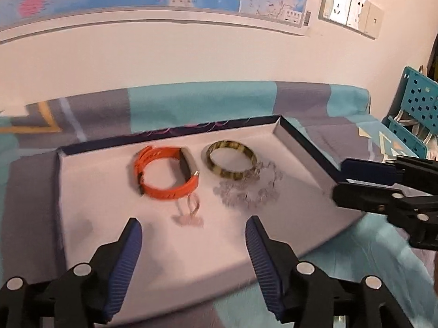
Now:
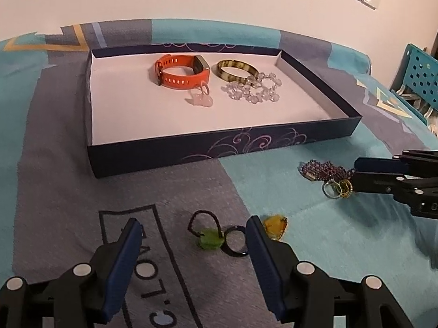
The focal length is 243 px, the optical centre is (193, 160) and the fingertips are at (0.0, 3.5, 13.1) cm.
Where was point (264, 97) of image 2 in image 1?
[262, 199]
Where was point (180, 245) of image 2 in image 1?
out of view
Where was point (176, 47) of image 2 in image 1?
[158, 134]
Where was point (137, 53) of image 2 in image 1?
[114, 145]
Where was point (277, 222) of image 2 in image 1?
out of view
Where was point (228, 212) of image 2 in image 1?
out of view
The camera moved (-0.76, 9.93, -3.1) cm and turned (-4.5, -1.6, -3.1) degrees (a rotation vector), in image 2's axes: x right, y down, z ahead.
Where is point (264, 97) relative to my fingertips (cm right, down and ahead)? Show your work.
Same point in image 1: (262, 199)
Lens distortion: small
Corrected for the turn = (262, 199) rotated by (4.5, 1.6, 3.1) degrees = (267, 184)
Parallax in y = 184 - 97 = 87 px
Pixels from centre = 184 - 160 = 24 px
Depth = (focal length * move down - pixels from centre * move ahead) / parallax = (243 * 9.93 - 24 * (-3.1)) / 87 = (2412.99 - (-74.4)) / 87 = 2487.39 / 87 = 28.6 cm
Right of the camera: about 8.8 cm
Down from the camera: about -7.9 cm
Offset = (right, down, depth) - fingertips = (8.8, -7.9, 28.6) - (0.0, 3.5, 13.1) = (8.8, -11.4, 15.5) cm
Between the fingers? no
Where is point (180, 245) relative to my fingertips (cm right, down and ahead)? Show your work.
Same point in image 1: out of view, so can't triangulate
Depth: about 14.5 cm
Right of the camera: about -0.8 cm
Down from the camera: about 5.3 cm
Offset = (right, down, depth) - fingertips = (-0.8, 5.3, 14.5) - (0.0, 3.5, 13.1) = (-0.8, 1.8, 1.4) cm
Between the fingers? no
